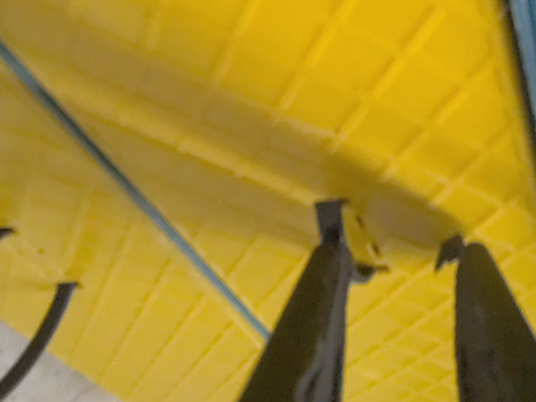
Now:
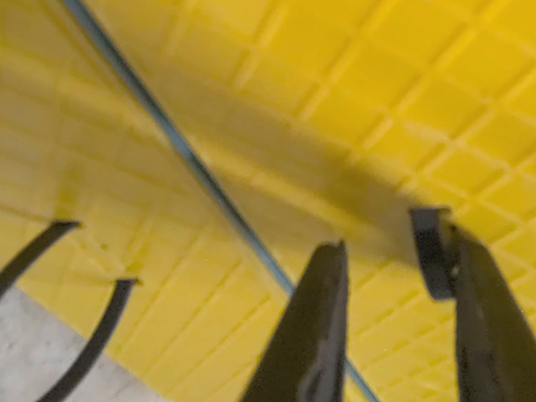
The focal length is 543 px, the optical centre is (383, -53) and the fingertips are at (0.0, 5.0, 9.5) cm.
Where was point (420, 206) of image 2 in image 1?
[323, 200]
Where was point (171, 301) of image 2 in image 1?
[112, 302]
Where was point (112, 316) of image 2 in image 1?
[53, 319]
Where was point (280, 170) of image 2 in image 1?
[188, 170]
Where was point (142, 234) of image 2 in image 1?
[74, 238]
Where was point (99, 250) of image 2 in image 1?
[36, 255]
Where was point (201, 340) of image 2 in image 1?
[147, 340]
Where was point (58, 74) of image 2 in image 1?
out of view
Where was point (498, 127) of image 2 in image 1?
[375, 120]
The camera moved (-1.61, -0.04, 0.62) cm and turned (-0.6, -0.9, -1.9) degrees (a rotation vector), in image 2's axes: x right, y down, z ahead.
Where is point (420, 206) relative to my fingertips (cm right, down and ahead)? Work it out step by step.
In image 1: (323, 200)
Lens distortion: small
With the camera's turn undone = (323, 200) rotated by (0.6, 0.9, 1.9) degrees = (324, 191)
Shift in x = 324 - 420 = -96 px
Pixels from centre = 324 - 383 = -59 px
Depth = (focal length · move right - pixels from centre · move ahead) / shift = (543 · (-1.61) - (-59) · 0.62) / (-96) = (-874.23 - (-36.58)) / (-96) = -837.65 / (-96) = 8.7 cm
Right of the camera ≈ 0.6 cm
Down from the camera ≈ 3.9 cm
From the fingertips = (right, down, depth) - fingertips = (0.6, 3.9, 8.7) - (0.0, 5.0, 9.5) = (0.6, -1.1, -0.8) cm
Between the fingers? maybe
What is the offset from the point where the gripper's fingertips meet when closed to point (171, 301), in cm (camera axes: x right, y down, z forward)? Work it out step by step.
In image 1: (112, 302)
Lens distortion: small
With the camera's turn undone = (112, 302) rotated by (0.6, 0.9, 1.9) degrees = (113, 282)
Shift in x = 113 - 171 = -58 px
Pixels from centre = 113 - 383 = -270 px
Depth = (focal length · move right - pixels from centre · move ahead) / shift = (543 · (-1.61) - (-270) · 0.62) / (-58) = (-874.23 - (-167.4)) / (-58) = -706.83 / (-58) = 12.2 cm
Right of the camera ≈ -4.8 cm
Down from the camera ≈ 7.4 cm
From the fingertips = (right, down, depth) - fingertips = (-4.8, 7.4, 12.2) - (0.0, 5.0, 9.5) = (-4.8, 2.4, 2.7) cm
Between the fingers? no
